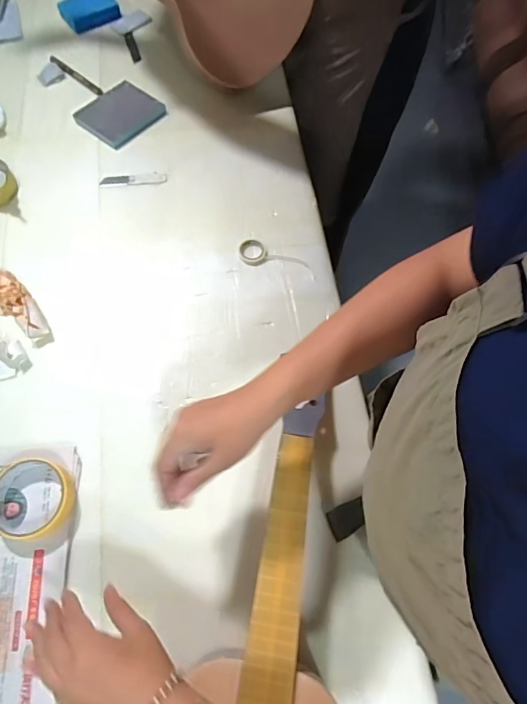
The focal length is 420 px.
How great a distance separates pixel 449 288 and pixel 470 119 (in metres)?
1.77

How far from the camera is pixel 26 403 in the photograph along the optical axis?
1.683 feet

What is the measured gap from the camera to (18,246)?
2.004 ft

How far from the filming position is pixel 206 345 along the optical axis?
56.5 centimetres

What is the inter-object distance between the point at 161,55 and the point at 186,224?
0.43m

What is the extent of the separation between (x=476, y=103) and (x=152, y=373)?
1792mm

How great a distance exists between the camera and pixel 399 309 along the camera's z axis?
35.6 centimetres

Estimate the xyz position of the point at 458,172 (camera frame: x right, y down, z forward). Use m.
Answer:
(0.813, -0.746, 1.843)

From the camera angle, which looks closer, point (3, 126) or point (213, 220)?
point (213, 220)

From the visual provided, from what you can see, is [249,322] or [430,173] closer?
[249,322]

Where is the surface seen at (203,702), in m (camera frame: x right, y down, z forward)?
(-0.045, 0.261, 0.300)

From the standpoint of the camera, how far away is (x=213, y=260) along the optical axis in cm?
61.6

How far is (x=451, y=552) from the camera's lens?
0.20 metres

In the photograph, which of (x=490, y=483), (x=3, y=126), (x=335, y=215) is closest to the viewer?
(x=490, y=483)

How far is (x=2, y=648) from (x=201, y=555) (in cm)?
21.2

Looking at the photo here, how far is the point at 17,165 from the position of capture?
0.68 meters

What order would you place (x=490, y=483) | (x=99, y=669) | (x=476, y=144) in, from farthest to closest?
1. (x=476, y=144)
2. (x=99, y=669)
3. (x=490, y=483)

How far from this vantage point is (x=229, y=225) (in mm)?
648

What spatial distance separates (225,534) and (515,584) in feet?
1.13

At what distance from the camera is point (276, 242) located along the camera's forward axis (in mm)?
632

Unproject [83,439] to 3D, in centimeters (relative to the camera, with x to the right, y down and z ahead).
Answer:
(-21.8, 10.6, 49.8)

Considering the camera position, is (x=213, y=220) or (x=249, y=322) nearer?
(x=249, y=322)

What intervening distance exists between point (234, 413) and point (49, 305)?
14.08 inches
